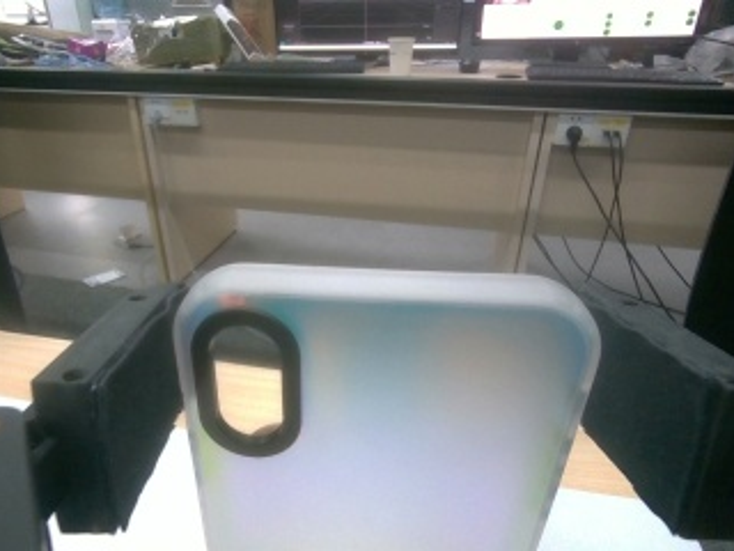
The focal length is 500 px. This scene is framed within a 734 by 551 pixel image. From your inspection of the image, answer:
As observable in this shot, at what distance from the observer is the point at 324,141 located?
1475 millimetres

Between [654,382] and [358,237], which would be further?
[358,237]

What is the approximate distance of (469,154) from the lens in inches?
56.51

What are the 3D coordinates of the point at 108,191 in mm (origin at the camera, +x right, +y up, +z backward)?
(-886, 288, -1645)

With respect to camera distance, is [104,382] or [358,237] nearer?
[104,382]

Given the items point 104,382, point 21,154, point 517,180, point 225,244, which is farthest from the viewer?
point 225,244

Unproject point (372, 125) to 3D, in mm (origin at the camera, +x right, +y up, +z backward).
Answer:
(14, 430, -1431)

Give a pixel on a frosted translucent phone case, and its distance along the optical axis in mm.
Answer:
(393, 437), 85 mm

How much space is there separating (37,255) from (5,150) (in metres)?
0.512

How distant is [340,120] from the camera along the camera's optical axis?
4.711 ft

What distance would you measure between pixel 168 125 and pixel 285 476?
1617mm

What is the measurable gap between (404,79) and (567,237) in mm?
777

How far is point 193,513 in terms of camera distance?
27.8cm

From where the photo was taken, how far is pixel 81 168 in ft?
5.296

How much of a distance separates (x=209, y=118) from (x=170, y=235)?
45.8 centimetres

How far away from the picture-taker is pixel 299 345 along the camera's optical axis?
0.078 m

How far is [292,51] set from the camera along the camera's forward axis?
1.661 meters

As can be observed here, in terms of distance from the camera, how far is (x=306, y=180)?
1550 millimetres
